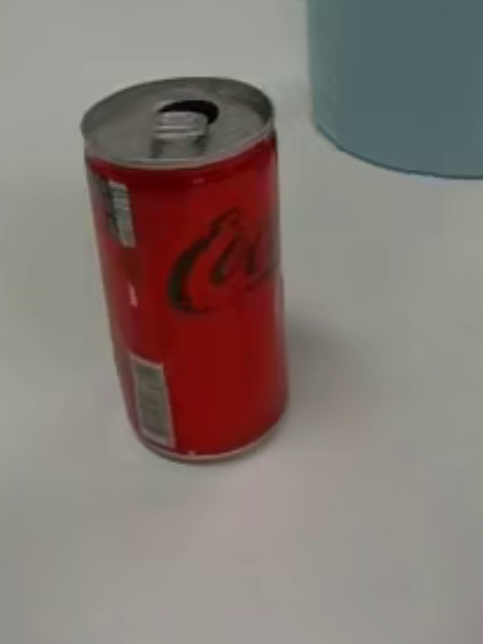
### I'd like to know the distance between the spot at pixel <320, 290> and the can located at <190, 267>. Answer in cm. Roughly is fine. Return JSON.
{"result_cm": 12}

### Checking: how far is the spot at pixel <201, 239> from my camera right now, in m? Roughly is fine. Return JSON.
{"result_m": 0.23}

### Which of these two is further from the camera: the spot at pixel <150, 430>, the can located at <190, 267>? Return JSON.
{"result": "spot at pixel <150, 430>"}

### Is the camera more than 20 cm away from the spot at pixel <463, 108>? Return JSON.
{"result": true}

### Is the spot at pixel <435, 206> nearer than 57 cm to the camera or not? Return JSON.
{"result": true}

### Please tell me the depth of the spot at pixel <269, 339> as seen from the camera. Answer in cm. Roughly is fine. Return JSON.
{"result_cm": 27}

